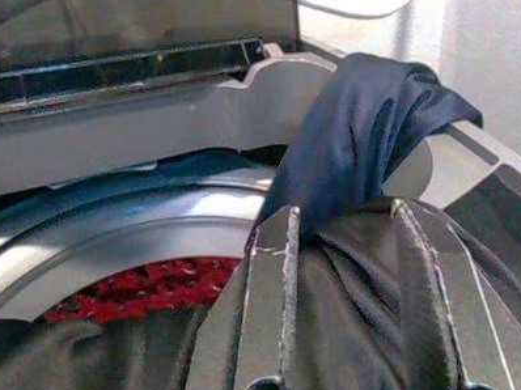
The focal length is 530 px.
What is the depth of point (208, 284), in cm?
62.4
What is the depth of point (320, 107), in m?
0.44
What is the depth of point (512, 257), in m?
0.28
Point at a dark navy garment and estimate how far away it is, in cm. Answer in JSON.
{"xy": [377, 106], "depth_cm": 39.8}
